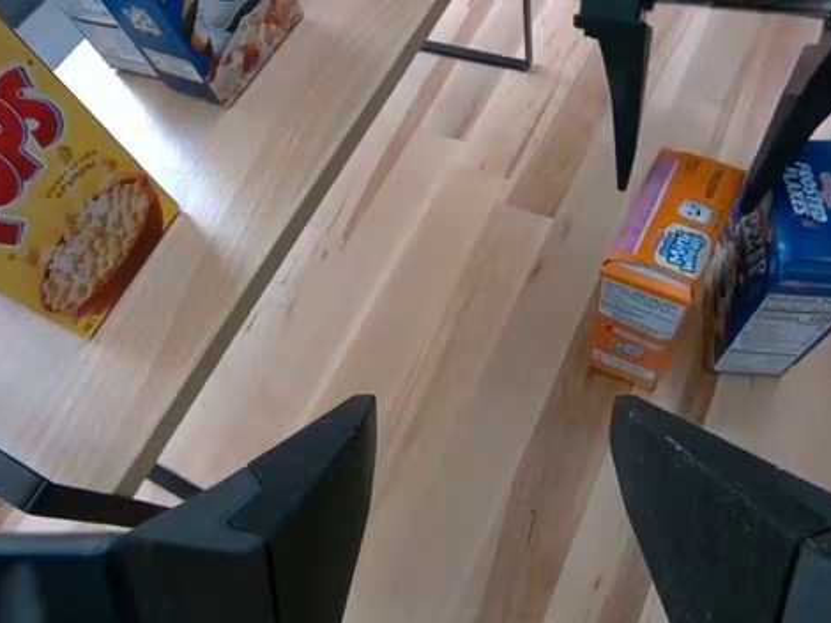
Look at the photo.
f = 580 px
<question>If this photo were printed on thin paper, held up to a light and viewed from the back, on which side would the orange box at [660, 257] be: right or left?</question>
<answer>left</answer>
<question>Turning the camera which way, left or right, would fail to move the orange box at [660, 257] toward the centre of the frame?</question>
<answer>left</answer>
